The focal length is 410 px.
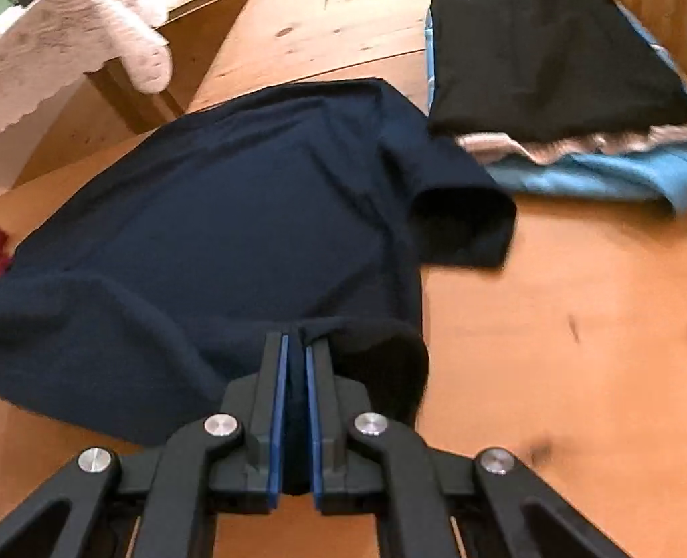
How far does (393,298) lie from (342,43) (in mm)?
400

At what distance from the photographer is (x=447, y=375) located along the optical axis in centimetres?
25.5

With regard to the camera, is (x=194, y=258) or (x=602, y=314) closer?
(x=602, y=314)

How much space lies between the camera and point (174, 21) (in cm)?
98.5

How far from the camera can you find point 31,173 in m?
0.930

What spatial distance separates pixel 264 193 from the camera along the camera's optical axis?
0.396 m

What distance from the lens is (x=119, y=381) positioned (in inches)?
7.58

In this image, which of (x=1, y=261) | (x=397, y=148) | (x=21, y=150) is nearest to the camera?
(x=397, y=148)

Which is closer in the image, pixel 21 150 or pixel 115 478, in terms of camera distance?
pixel 115 478

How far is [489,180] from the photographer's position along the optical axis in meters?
0.279

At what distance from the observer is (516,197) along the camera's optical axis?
0.300 meters

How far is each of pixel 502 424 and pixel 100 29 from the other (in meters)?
0.623

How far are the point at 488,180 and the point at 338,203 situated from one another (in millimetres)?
135

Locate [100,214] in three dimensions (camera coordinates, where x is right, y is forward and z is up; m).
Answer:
(-0.334, 0.492, 0.083)

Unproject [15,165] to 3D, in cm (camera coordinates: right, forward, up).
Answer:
(-93.8, 87.6, 30.8)

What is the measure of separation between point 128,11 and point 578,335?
2.074 feet

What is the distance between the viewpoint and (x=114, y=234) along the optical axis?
17.89 inches

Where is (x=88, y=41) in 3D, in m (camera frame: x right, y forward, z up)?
(-0.347, 0.419, 0.326)

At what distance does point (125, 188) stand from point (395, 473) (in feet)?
1.835

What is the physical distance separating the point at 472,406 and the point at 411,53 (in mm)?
398

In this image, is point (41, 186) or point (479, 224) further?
point (41, 186)

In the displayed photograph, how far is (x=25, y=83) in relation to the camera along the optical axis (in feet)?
1.482

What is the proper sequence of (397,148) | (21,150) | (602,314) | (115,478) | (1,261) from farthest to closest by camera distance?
(21,150) → (1,261) → (397,148) → (602,314) → (115,478)
